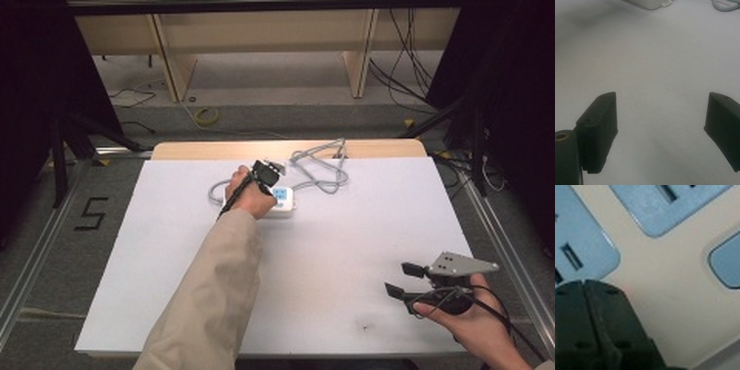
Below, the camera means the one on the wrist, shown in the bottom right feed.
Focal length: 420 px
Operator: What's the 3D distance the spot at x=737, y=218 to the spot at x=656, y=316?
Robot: Approx. 3 centimetres.
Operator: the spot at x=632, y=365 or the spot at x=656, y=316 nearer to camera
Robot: The spot at x=632, y=365.
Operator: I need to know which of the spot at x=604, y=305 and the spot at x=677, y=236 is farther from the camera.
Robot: The spot at x=677, y=236.
